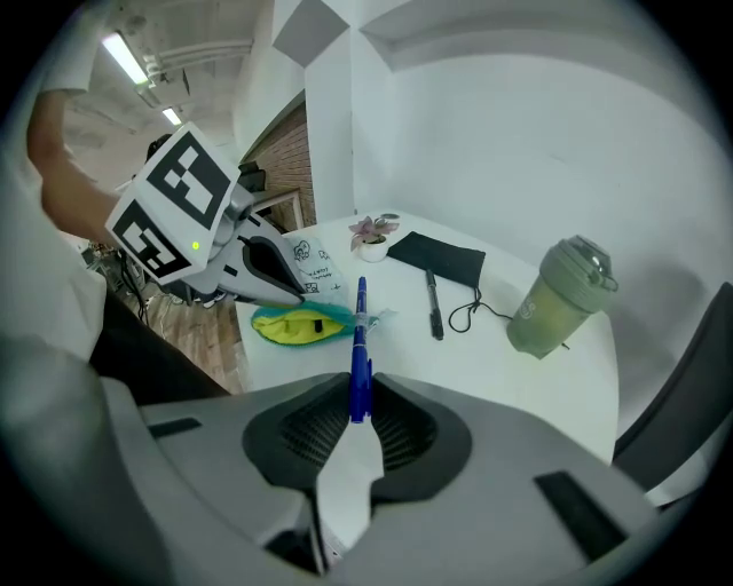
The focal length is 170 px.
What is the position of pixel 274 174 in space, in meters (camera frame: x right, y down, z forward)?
(-1.230, -1.557, 1.920)

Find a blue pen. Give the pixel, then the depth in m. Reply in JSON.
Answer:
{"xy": [360, 342], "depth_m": 0.136}

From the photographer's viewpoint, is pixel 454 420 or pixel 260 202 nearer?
pixel 454 420

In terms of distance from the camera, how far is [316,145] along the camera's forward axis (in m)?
0.67

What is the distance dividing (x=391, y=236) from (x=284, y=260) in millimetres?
322

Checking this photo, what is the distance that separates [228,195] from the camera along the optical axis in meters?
0.10

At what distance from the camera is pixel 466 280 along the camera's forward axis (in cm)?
28.6

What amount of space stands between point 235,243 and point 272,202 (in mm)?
1433

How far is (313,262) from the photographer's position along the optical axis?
0.25 metres

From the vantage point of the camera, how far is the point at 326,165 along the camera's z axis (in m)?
0.68

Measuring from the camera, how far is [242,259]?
13.7 centimetres

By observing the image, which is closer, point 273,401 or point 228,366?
point 273,401

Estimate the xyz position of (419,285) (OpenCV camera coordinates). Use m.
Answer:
(0.092, -0.007, 0.287)

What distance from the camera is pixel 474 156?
38.6cm

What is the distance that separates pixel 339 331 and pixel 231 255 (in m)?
0.14

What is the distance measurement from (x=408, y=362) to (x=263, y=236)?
0.685 ft

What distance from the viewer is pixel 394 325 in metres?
0.22
